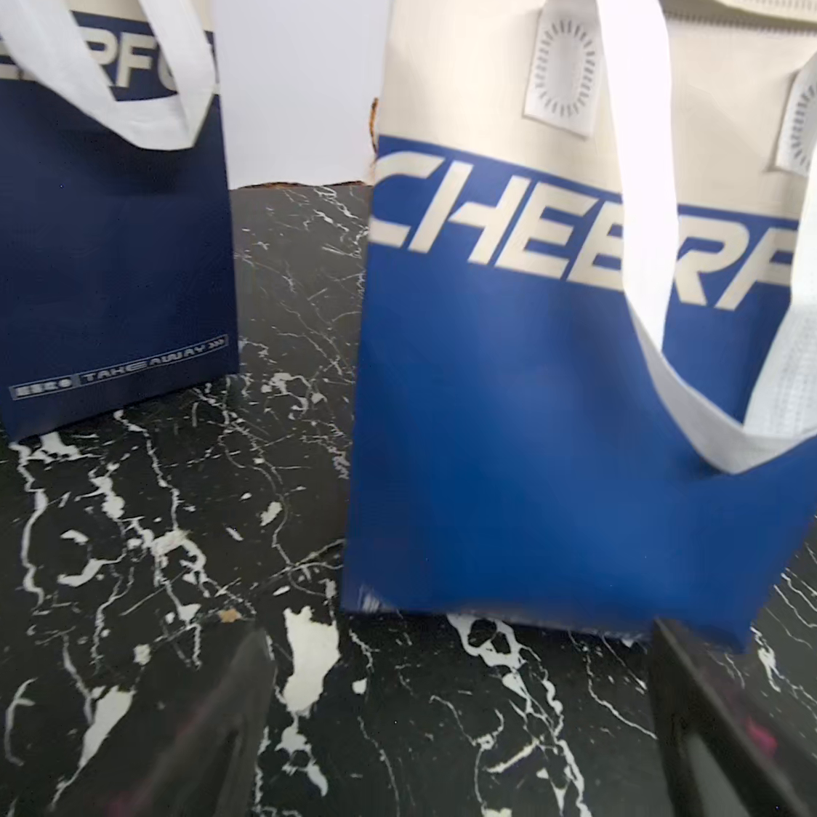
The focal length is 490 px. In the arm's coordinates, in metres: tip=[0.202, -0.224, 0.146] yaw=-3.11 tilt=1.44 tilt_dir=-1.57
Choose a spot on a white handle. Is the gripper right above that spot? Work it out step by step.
White handle: pixel (170, 113)
Spot straight below the gripper: below the picture
Offset right in the picture ≈ -0.135 m
Offset up in the picture ≈ 0.179 m
Picture right, in the arm's axes = (cos(yaw), sin(yaw)) = (cos(-3.11), sin(-3.11)) = (-1.000, -0.032)
Picture up, in the arm's axes = (-sin(yaw), cos(yaw)) = (0.032, -1.000)
Move = offset right · picture right + offset up · picture up = -0.135 · (-1.000, -0.032) + 0.179 · (0.032, -1.000) = (0.141, -0.175) m
New position = tip + move = (0.202, -0.224) + (0.141, -0.175) = (0.343, -0.399) m
Length of the move = √(0.141² + (-0.175)²) = 0.225 m
Lined up (within 0.02 m)? 0.225 ≥ 0.02, so no
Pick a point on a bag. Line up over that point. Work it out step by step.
Bag: pixel (602, 448)
Spot straight below the gripper: below the picture
Offset right in the picture ≈ 0.050 m
Offset up in the picture ≈ 0.072 m
Picture right, in the arm's axes = (cos(yaw), sin(yaw)) = (cos(-3.11), sin(-3.11)) = (-1.000, -0.032)
Picture up, in the arm's axes = (-sin(yaw), cos(yaw)) = (0.032, -1.000)
Move = offset right · picture right + offset up · picture up = 0.050 · (-1.000, -0.032) + 0.072 · (0.032, -1.000) = (-0.048, -0.074) m
New position = tip + move = (0.202, -0.224) + (-0.048, -0.074) = (0.154, -0.298) m
Length of the move = √((-0.048)² + (-0.074)²) = 0.088 m
Lined up before moving (within 0.02 m)? 0.088 ≥ 0.02, so no
